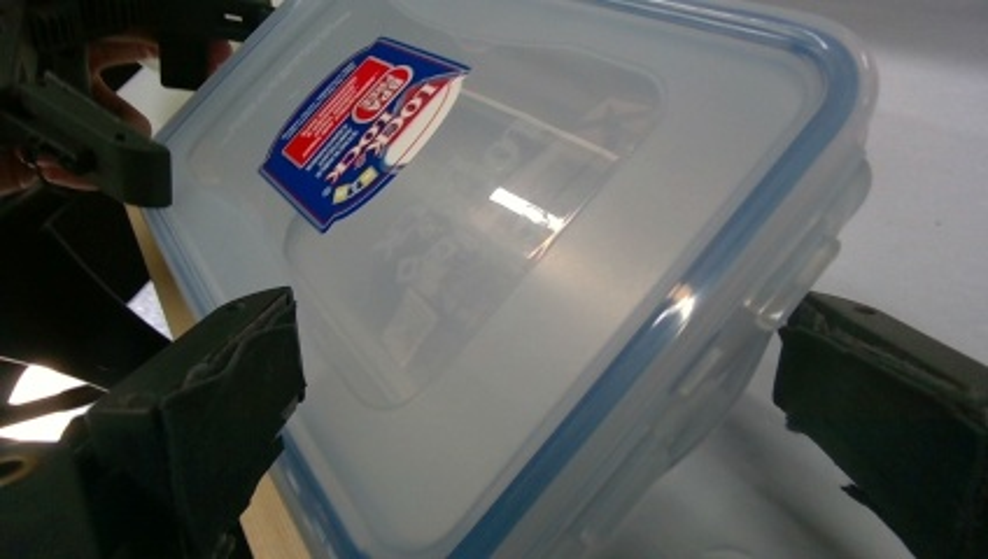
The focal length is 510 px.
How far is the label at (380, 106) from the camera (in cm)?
13.2
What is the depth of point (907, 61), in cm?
14.8
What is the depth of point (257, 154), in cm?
14.6
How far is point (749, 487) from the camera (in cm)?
11.9
